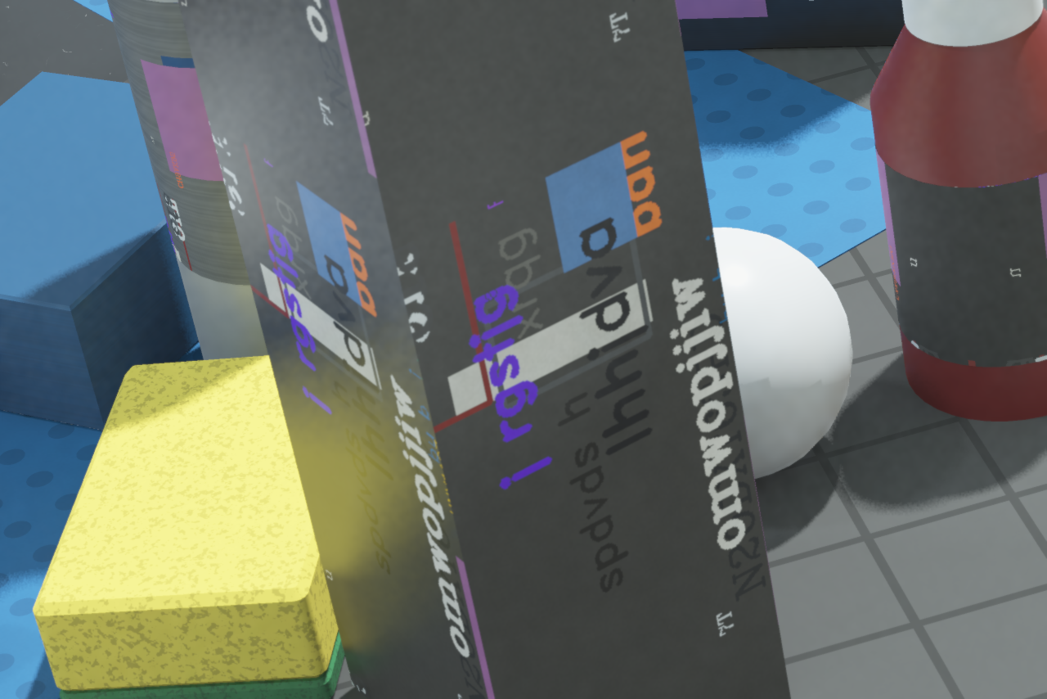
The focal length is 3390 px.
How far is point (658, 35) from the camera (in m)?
0.609
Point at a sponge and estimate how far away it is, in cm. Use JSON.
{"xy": [190, 549], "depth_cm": 72.4}
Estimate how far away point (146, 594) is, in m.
0.713
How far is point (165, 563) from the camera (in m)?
0.721
